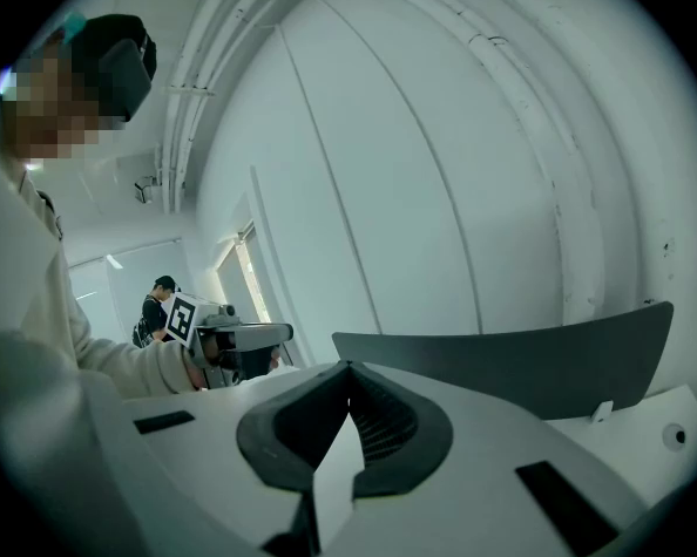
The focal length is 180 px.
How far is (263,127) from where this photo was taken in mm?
829

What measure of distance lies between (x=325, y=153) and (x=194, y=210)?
325.8 cm

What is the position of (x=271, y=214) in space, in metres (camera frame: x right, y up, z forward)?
(-0.434, 0.363, 0.916)

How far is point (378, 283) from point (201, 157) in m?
3.163

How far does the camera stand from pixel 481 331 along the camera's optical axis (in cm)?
42.3

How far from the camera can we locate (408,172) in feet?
1.461

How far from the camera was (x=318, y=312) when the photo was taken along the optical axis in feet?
2.728

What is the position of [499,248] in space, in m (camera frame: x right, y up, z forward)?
(0.378, 0.074, 0.363)

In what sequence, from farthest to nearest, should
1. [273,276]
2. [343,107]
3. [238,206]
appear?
[238,206]
[273,276]
[343,107]

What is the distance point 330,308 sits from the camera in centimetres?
77.4

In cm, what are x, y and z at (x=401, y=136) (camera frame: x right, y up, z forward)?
(15.9, 41.8, 42.4)

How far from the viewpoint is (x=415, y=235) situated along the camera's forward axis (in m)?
0.480

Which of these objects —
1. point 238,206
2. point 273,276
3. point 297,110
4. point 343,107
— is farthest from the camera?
point 238,206

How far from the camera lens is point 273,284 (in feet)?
3.309

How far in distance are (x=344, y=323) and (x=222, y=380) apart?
1.838ft

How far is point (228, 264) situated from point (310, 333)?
187.7 cm

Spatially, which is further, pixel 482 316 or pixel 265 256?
pixel 265 256

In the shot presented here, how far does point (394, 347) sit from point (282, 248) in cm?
75.2

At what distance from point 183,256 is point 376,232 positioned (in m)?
3.305

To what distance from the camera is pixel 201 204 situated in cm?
210.1

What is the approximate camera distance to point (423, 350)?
0.393 meters

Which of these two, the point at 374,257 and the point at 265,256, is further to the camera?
the point at 265,256

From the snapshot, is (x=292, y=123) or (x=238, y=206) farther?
(x=238, y=206)
